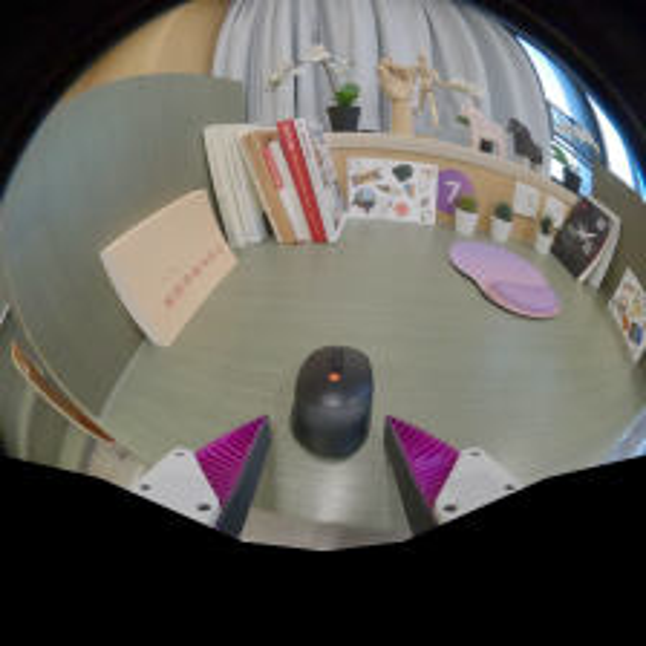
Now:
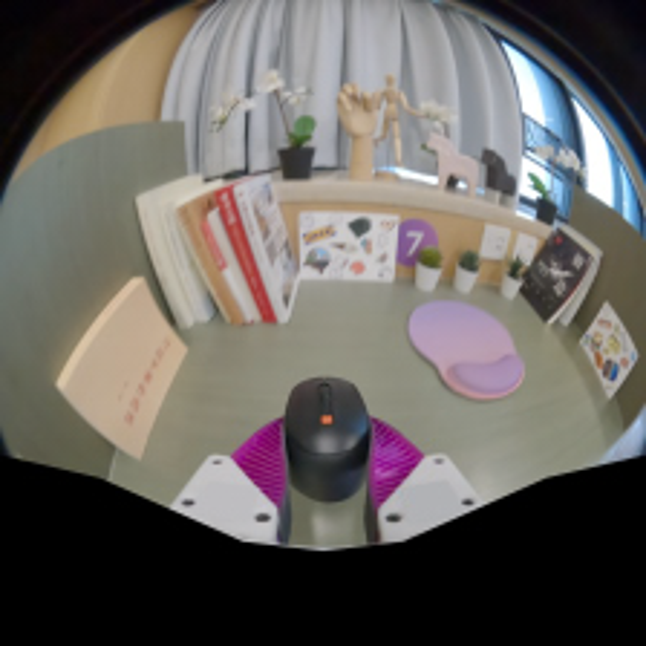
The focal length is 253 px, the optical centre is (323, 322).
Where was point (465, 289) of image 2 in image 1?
[501, 239]
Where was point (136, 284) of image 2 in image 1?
[198, 193]
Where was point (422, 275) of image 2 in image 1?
[461, 220]
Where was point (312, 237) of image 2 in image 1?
[359, 180]
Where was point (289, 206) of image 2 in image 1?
[339, 151]
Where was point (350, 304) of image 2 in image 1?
[395, 235]
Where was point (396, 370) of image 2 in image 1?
[439, 281]
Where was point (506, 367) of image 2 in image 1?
[541, 293]
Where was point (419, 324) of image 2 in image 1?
[459, 253]
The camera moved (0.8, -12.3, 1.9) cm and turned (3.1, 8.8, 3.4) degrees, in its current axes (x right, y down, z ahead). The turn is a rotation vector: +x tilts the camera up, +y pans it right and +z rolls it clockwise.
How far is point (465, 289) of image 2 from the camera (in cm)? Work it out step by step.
Same point in image 1: (501, 239)
Lens distortion: too large to triangulate
Depth ≈ 52.8 cm
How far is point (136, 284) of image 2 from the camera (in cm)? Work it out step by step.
Same point in image 1: (198, 193)
Lens distortion: too large to triangulate
Depth ≈ 28.8 cm
